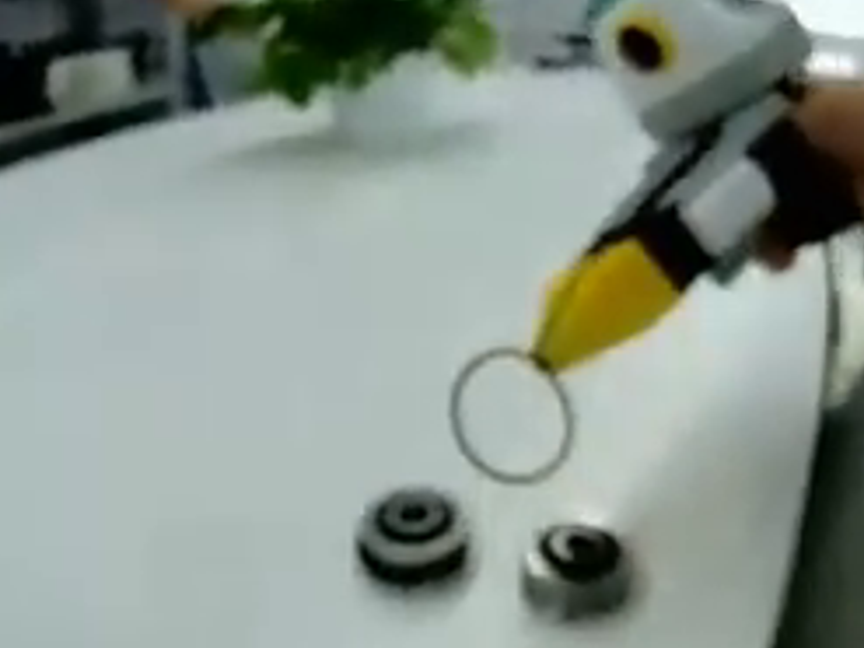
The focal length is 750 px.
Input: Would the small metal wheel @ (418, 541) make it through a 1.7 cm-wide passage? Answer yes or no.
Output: no
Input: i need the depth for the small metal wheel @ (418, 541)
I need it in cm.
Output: 26.5 cm
